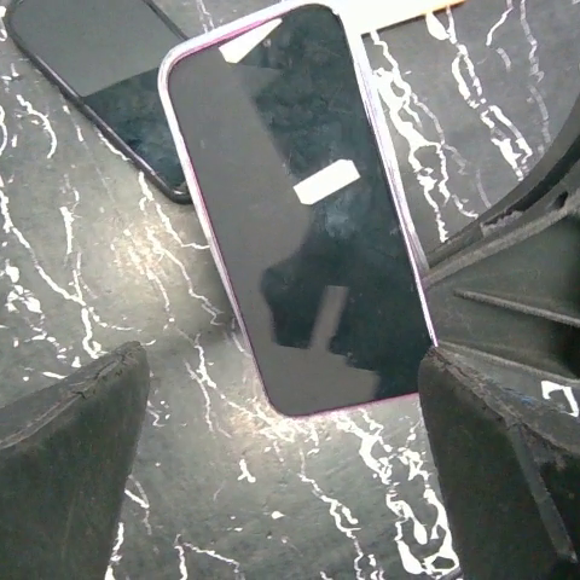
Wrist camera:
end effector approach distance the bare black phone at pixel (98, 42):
0.22 m
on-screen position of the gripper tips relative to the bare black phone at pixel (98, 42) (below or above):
below
